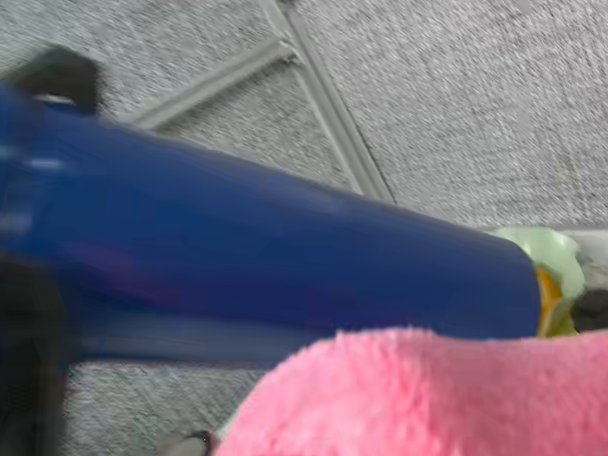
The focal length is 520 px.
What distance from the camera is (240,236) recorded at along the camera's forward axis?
15.9cm

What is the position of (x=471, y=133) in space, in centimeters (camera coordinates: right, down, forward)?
(26.3, -14.1, 78.8)

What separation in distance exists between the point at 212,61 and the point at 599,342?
2.746 feet

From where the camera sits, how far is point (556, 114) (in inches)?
25.24

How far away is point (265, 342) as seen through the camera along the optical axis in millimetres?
169

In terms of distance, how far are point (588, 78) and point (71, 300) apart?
0.618 meters

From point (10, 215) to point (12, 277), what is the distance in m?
0.013

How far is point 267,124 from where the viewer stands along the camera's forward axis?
2.943 ft

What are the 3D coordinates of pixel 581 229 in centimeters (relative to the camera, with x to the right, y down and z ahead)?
(41.2, 0.3, 70.8)

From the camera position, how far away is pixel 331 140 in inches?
37.60

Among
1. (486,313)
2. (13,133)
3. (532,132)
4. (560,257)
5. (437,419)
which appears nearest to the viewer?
(437,419)

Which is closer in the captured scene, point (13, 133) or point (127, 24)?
point (13, 133)

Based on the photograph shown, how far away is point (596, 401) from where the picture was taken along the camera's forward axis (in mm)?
65

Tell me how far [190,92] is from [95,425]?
0.432 m

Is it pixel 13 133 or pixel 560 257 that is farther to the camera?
pixel 560 257

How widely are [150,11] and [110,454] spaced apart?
0.559 m

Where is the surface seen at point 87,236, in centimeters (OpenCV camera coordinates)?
(-4.7, 0.1, 14.4)

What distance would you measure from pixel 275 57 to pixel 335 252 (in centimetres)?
77.2

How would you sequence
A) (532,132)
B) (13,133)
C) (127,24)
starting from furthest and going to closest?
1. (127,24)
2. (532,132)
3. (13,133)

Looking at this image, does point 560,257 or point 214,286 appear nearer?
point 214,286

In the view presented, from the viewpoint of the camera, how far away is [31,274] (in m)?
0.141

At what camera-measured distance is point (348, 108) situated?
978 millimetres

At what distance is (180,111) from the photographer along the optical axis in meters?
0.831
